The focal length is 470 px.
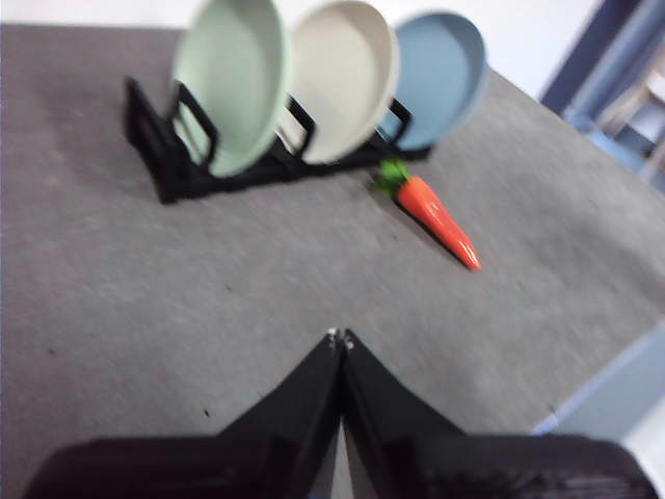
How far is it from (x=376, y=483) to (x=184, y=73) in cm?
56.2

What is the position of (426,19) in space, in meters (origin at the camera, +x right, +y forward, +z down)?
(0.119, 0.654, -0.319)

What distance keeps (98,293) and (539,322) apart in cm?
45.2

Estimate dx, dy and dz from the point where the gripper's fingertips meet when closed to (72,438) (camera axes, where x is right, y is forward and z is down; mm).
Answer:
(-180, 187, 100)

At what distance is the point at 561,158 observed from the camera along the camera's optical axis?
855 millimetres

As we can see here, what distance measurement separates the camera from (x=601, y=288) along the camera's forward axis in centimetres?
61.3

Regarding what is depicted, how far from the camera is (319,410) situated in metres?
0.091

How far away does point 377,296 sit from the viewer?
1.603ft

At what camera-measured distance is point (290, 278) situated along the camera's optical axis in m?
0.472

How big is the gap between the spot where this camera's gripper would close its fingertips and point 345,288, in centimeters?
35.2

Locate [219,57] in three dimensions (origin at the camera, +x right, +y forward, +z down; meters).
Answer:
(-0.136, 0.536, -0.218)

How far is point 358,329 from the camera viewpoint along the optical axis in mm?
452

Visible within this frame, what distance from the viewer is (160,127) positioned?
1.520 ft

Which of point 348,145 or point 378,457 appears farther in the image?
point 348,145

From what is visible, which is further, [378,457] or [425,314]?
[425,314]

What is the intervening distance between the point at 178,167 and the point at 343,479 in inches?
13.18

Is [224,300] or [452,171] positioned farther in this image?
[452,171]

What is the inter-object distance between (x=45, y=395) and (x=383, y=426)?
33.8 centimetres

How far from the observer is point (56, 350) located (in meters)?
0.356

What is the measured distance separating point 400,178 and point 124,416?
40.6 cm

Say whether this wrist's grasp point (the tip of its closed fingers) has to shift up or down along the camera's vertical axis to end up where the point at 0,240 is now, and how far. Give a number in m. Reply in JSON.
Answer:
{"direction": "up", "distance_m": 0.035}

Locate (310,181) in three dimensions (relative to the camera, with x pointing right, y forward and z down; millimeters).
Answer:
(-38, 592, -87)

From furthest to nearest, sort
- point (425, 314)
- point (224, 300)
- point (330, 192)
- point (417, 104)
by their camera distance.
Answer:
point (417, 104), point (330, 192), point (425, 314), point (224, 300)

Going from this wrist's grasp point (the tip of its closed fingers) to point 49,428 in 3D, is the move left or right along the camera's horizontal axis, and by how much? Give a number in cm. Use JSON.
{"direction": "left", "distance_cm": 19.6}

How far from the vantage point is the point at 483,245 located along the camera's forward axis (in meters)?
0.604

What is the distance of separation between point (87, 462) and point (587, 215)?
79.9 centimetres

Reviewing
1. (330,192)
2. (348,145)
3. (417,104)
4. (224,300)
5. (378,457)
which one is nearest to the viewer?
(378,457)
